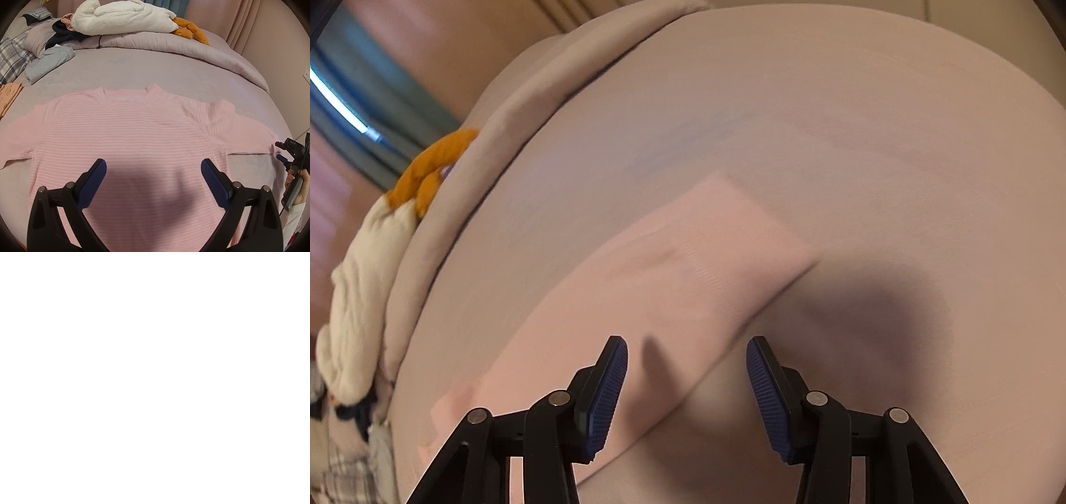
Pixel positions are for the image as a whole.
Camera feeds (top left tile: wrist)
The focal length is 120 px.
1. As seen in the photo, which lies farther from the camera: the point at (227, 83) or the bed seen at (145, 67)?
The more distant is the point at (227, 83).
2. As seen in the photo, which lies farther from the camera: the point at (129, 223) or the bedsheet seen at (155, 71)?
The more distant is the bedsheet seen at (155, 71).
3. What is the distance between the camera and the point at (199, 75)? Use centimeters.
Its depth is about 37.4 cm.
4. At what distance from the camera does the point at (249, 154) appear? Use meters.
0.217 m.
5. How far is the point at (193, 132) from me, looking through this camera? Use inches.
The point at (193, 132) sits about 8.6 in away.
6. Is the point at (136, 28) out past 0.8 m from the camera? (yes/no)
No
